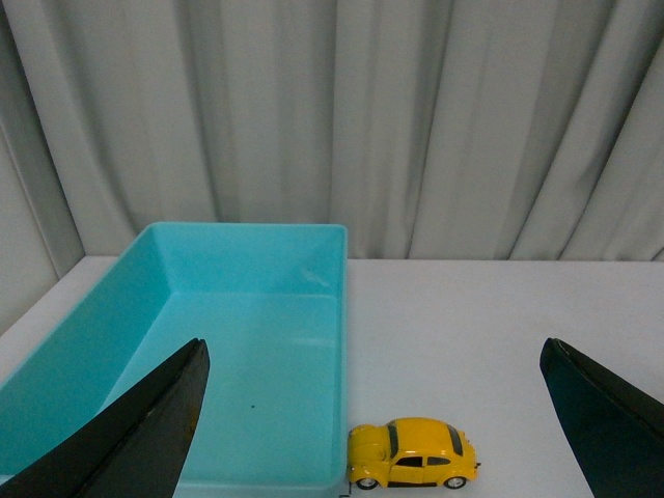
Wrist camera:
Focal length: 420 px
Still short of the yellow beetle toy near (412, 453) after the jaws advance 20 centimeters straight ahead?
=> No
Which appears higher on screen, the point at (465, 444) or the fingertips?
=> The fingertips
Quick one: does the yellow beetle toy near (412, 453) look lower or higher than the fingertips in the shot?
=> Lower
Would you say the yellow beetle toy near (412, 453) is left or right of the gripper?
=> right
